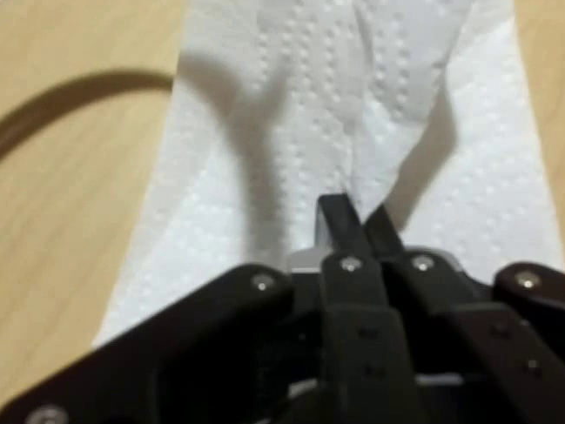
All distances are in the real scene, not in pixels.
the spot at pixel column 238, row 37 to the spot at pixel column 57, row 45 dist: 2.6 in.
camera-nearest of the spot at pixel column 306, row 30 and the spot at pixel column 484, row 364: The spot at pixel column 484, row 364.
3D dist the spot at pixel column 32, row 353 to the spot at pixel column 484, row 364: 5.0 in.
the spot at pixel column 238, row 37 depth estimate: 6.9 in.
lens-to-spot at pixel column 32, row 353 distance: 6.8 in.
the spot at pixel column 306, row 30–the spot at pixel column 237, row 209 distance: 2.0 in.
